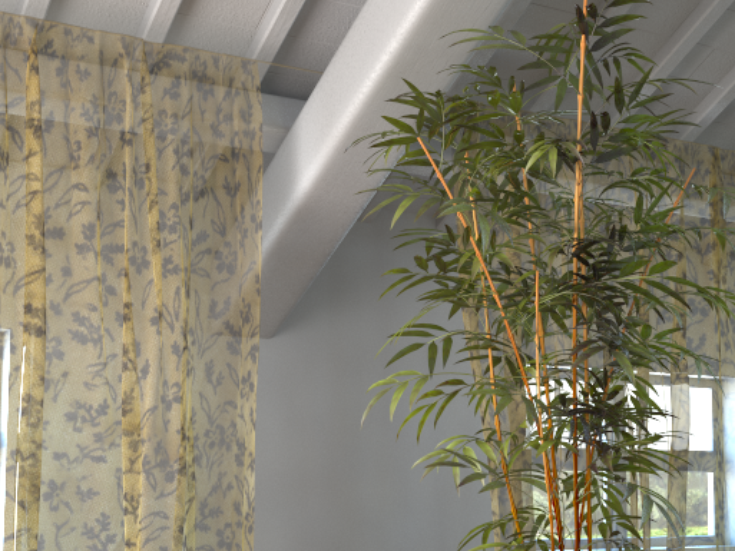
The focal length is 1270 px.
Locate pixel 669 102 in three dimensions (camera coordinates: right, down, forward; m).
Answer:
(1.37, -0.78, 5.75)

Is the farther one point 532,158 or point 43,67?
point 43,67

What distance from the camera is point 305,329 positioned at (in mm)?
5707

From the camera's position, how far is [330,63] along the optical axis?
4.65 meters

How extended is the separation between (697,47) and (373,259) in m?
1.72

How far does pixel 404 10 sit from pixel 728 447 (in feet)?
22.4

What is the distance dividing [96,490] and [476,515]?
530 centimetres

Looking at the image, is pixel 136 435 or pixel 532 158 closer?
pixel 532 158

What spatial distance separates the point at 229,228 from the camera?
1090 cm

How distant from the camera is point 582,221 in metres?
3.86

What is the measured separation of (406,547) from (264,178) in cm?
187

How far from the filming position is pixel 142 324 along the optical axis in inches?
421

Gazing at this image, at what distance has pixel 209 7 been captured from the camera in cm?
473

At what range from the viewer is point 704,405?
32.5 ft

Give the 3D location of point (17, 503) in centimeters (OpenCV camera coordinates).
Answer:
(-446, 292, 1632)

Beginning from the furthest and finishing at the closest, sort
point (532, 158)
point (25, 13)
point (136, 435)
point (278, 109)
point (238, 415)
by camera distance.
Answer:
point (136, 435)
point (238, 415)
point (278, 109)
point (25, 13)
point (532, 158)

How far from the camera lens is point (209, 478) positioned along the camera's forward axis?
10321mm

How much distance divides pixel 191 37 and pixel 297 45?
409mm

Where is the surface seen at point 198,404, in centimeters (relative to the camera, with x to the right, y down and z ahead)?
(-133, 102, 1003)

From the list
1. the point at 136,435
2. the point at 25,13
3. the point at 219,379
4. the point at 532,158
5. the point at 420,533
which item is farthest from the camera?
the point at 136,435

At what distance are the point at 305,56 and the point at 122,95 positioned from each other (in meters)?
6.26

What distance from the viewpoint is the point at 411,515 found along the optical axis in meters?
5.82

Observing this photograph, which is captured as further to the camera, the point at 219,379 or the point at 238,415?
the point at 219,379
